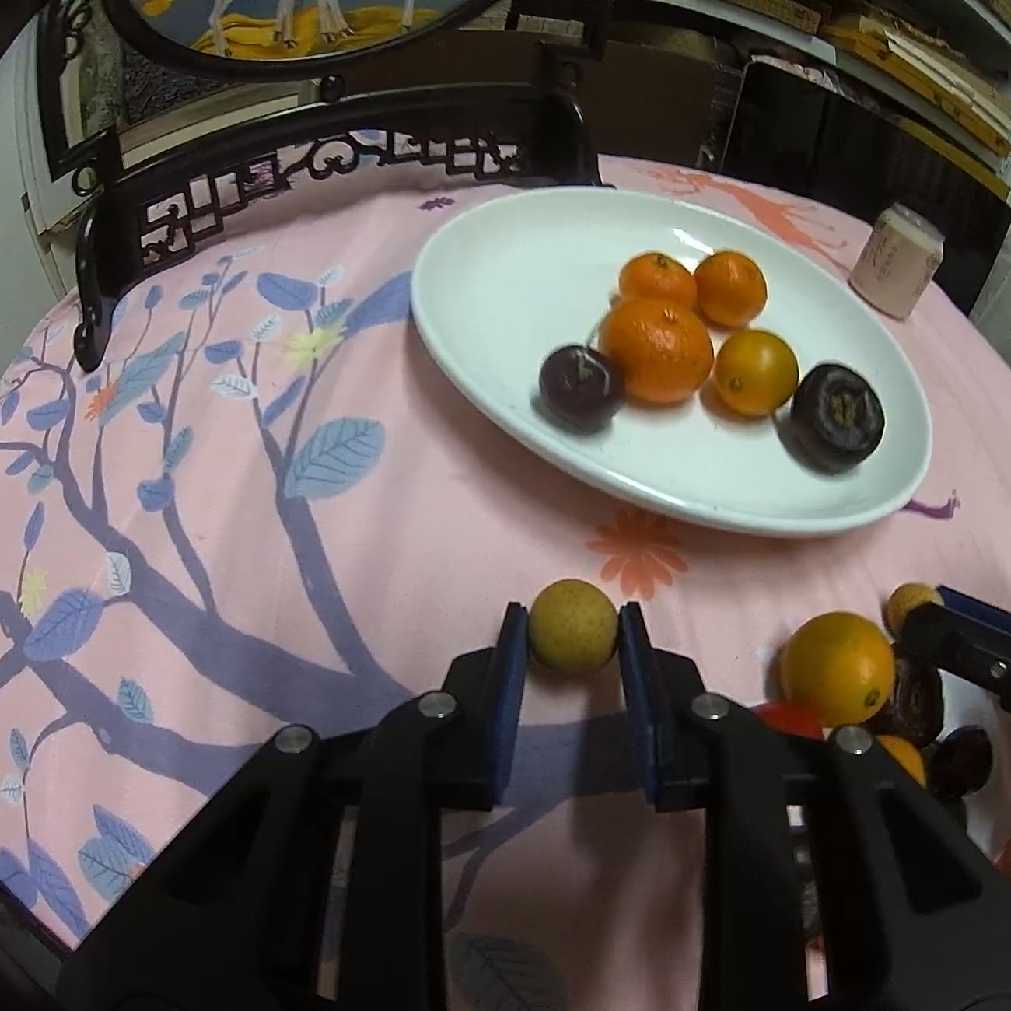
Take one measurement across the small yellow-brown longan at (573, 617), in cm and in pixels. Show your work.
True span ~ 2.5 cm
Edge pixels: (573, 578), (573, 677)
Span in pixels = 677 - 578 = 99 px
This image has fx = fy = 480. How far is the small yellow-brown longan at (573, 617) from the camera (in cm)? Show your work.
Depth = focal length * true span / span in pixels = 480 * 2.5 / 99 = 12.1 cm
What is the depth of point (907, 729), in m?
0.111
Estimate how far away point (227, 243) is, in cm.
23.1
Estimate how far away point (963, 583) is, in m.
0.170
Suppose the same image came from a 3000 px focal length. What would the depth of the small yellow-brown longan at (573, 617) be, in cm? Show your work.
Depth = focal length * true span / span in pixels = 3000 * 2.5 / 99 = 75.8 cm
